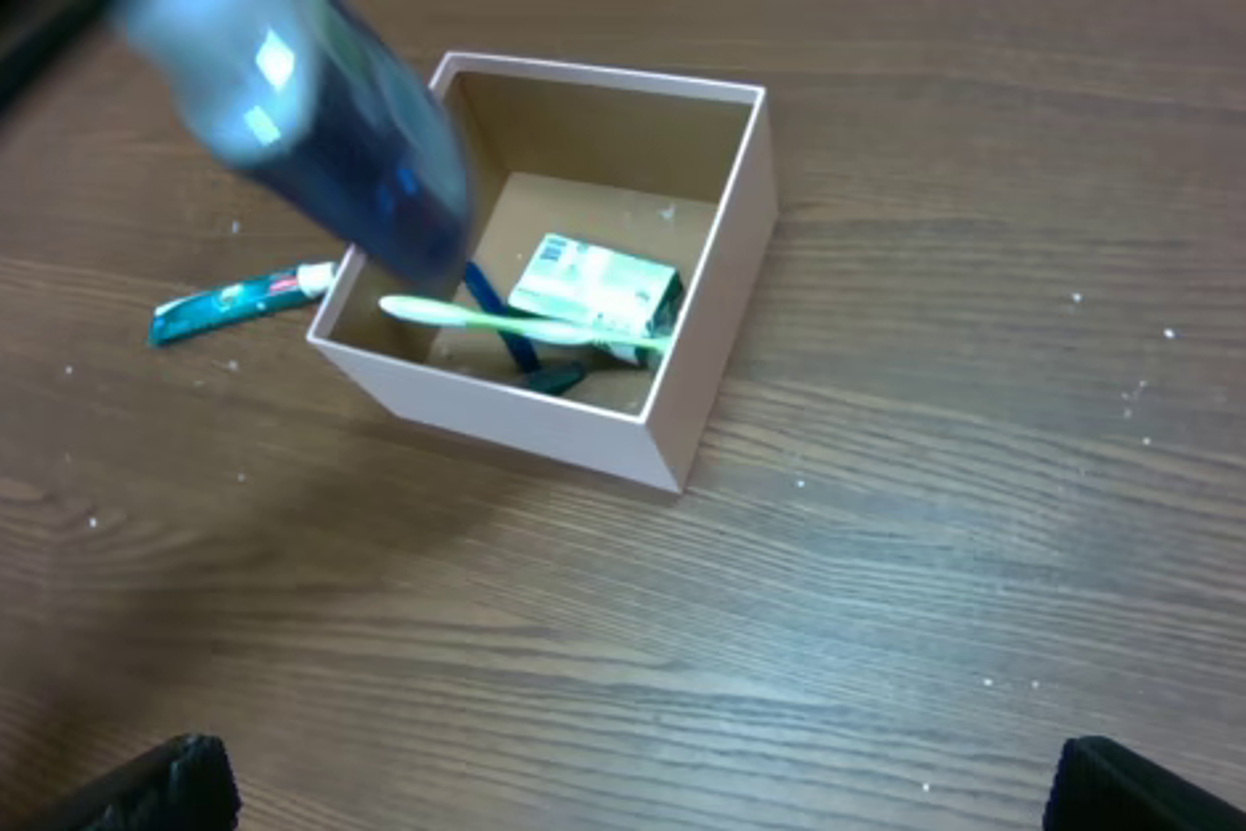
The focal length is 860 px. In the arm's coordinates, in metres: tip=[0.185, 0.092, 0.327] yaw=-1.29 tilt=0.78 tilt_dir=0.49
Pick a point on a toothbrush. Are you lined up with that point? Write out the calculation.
Toothbrush: pixel (543, 326)
Spot straight below the gripper: (770, 776)
Error right in the image: about -0.112 m
Error up in the image: about 0.234 m
Image right, in the arm's axes = (cos(yaw), sin(yaw)) = (cos(-1.29), sin(-1.29)) = (0.277, -0.961)
Image up, in the arm's axes = (-sin(yaw), cos(yaw)) = (0.961, 0.277)
Move = error right * image right + error up * image up = -0.112 * (0.277, -0.961) + 0.234 * (0.961, 0.277) = (0.194, 0.172) m
Goal = tip + move = (0.185, 0.092) + (0.194, 0.172) = (0.379, 0.264) m
Length of the move = sqrt(0.194^2 + 0.172^2) = 0.259 m
Lined up (within 0.02 m)? 0.259 >= 0.02, so no
